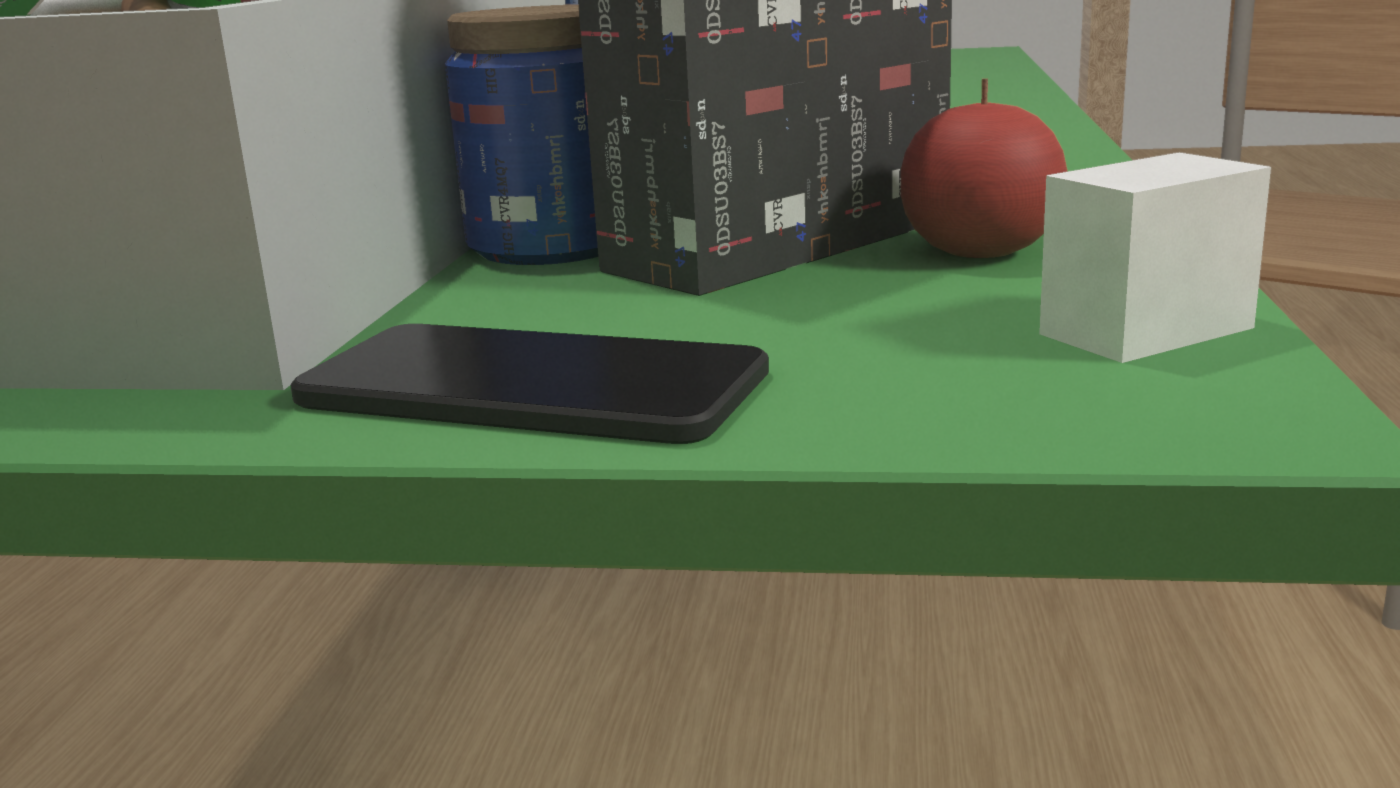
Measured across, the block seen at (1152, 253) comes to 7cm.
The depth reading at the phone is 39cm.
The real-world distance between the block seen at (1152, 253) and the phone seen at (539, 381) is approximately 19cm.
